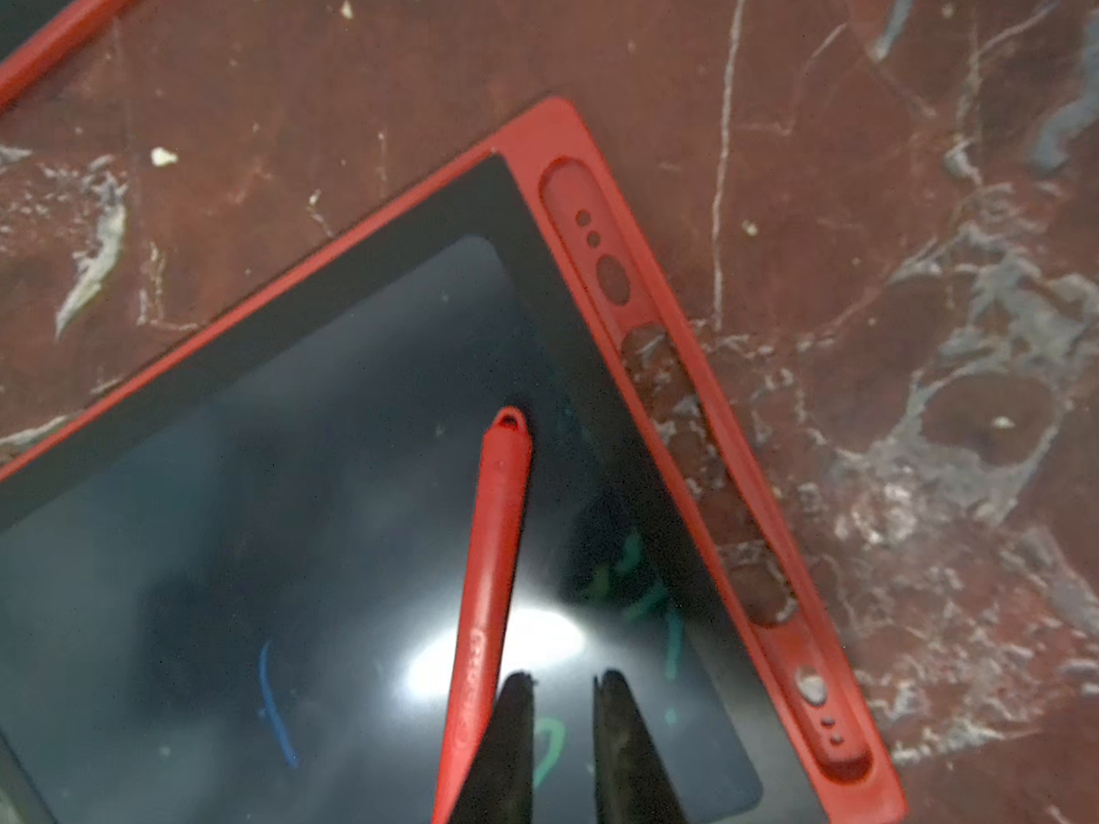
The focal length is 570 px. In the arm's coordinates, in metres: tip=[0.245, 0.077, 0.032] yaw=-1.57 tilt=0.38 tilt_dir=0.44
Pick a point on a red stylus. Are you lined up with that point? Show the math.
Red stylus: at (504, 452)
Spot straight below the gripper: (580, 633)
Error right in the picture ≈ -0.015 m
Error up in the picture ≈ 0.036 m
Picture right, in the arm's axes = (cos(yaw), sin(yaw)) = (cos(-1.57), sin(-1.57)) = (0.001, -1.000)
Picture up, in the arm's axes = (-sin(yaw), cos(yaw)) = (1.000, 0.001)
Move = error right · picture right + error up · picture up = -0.015 · (0.001, -1.000) + 0.036 · (1.000, 0.001) = (0.036, 0.015) m
Goal = tip + move = (0.245, 0.077) + (0.036, 0.015) = (0.281, 0.092) m
Distance to move = √(0.036² + 0.015²) = 0.039 m
Lined up (within 0.02 m)? 0.039 ≥ 0.02, so no
